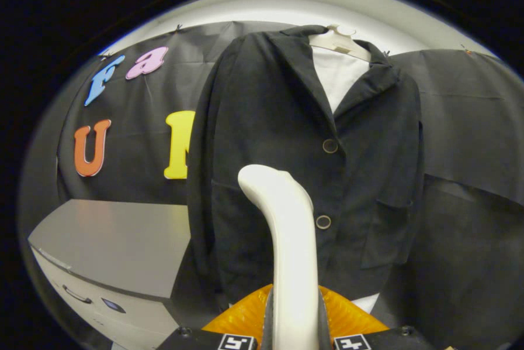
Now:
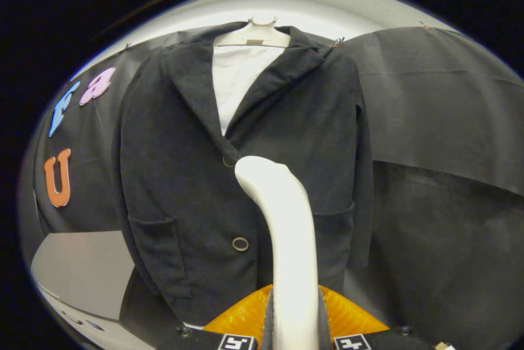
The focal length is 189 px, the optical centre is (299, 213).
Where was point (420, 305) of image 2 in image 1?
[437, 310]
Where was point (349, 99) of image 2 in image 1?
[414, 115]
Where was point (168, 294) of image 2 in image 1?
[230, 271]
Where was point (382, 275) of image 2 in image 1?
[407, 279]
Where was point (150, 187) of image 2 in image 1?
[248, 156]
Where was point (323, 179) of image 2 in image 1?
[394, 177]
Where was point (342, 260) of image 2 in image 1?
[394, 251]
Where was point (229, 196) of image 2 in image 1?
[324, 178]
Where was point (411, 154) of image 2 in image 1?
[448, 168]
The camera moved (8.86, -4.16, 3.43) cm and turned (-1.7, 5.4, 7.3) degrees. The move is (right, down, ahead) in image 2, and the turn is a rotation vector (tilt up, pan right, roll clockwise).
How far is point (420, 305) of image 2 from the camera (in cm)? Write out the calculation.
Same point in image 1: (437, 310)
Lens distortion: too large to triangulate
Depth by eye ≈ 49.3 cm
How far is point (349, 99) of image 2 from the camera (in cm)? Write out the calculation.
Same point in image 1: (414, 115)
Lens distortion: too large to triangulate
Depth by eye ≈ 24.2 cm
